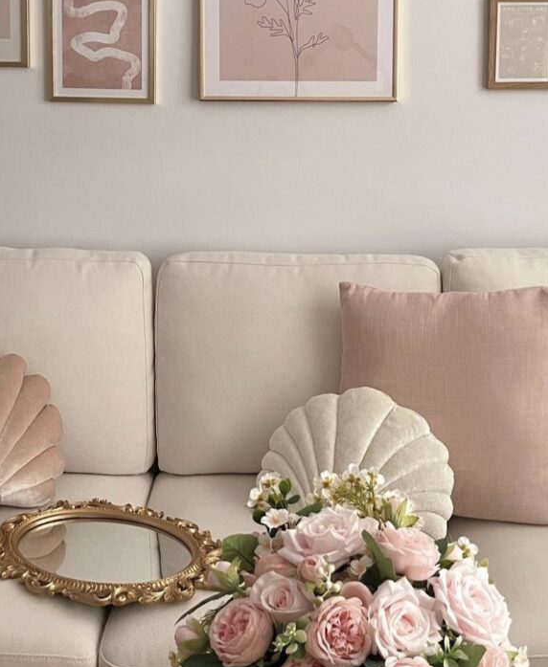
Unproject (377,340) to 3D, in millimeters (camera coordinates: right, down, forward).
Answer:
(228, 14, 2130)

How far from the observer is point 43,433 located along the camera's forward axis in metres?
2.16

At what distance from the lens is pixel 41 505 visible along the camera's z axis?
2108 mm

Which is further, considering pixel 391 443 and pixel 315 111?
pixel 315 111

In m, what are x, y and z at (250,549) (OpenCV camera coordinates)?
(-0.03, 0.25, 1.13)

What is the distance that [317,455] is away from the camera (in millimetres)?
2044

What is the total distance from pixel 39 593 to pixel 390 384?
0.83 m

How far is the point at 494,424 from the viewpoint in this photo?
2060 mm

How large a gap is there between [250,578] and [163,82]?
1.67 metres

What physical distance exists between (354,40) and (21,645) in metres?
1.60

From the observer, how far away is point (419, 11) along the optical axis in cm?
242

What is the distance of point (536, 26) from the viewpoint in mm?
2404

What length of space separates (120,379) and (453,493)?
2.67ft

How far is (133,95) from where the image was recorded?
246 cm

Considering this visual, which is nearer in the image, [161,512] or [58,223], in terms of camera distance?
[161,512]

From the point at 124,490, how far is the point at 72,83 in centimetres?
103

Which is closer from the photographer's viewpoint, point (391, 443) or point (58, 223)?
point (391, 443)

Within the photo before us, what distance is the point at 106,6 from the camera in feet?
7.92

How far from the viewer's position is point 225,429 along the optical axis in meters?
2.31

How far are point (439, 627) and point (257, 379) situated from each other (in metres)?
1.31

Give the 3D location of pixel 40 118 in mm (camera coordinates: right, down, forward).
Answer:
(-602, -556, 2484)
